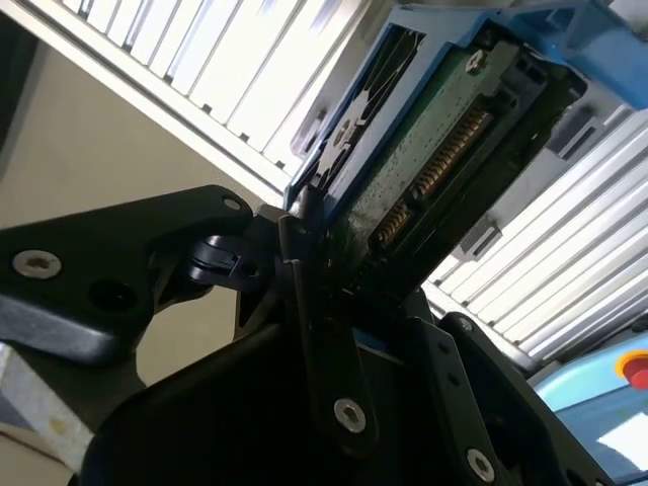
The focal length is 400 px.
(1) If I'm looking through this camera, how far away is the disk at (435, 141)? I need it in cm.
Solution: 9.7 cm
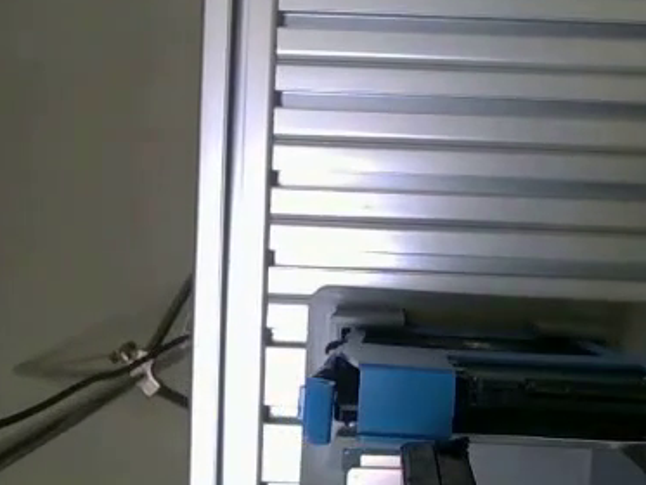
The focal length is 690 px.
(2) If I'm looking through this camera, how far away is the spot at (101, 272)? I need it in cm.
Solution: 118.5 cm
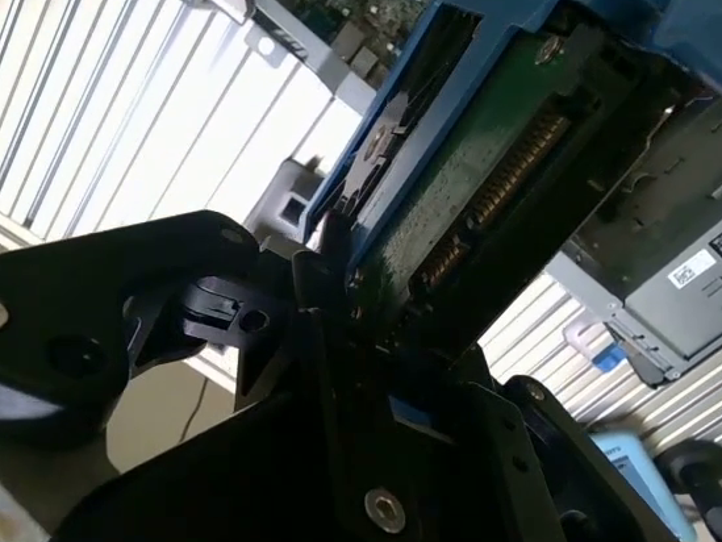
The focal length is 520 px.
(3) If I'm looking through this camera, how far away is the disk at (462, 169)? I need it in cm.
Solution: 10.7 cm
